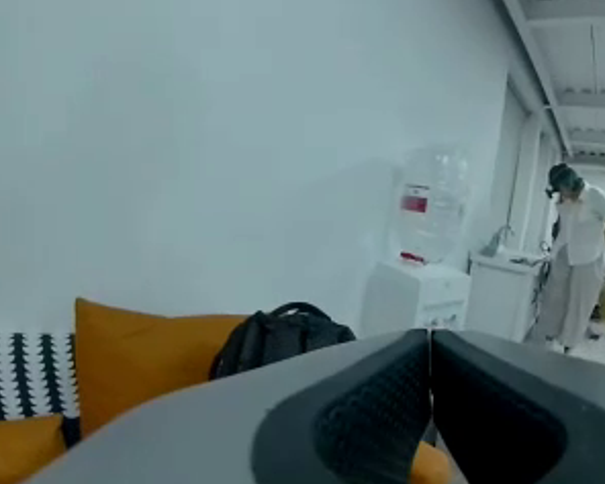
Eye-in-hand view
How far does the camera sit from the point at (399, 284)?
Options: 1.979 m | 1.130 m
1.130 m
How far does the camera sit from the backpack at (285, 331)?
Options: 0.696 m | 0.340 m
0.696 m
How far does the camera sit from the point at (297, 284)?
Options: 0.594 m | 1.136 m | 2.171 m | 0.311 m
1.136 m
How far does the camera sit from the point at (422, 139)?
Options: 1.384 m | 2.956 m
1.384 m
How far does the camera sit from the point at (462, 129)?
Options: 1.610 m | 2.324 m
1.610 m
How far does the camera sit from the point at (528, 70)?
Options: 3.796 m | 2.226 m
2.226 m
